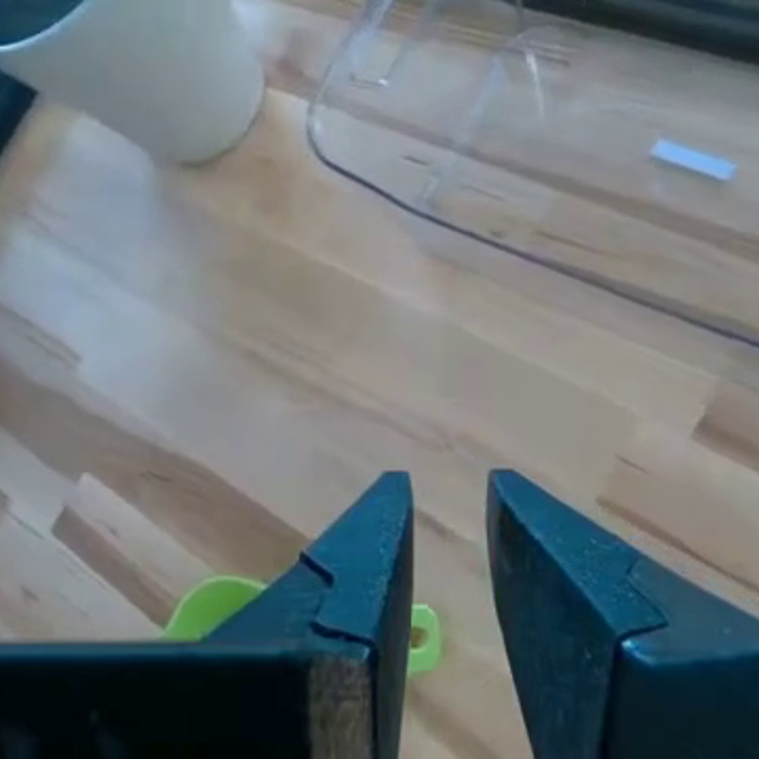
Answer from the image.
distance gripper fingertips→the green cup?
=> Around 0.262m
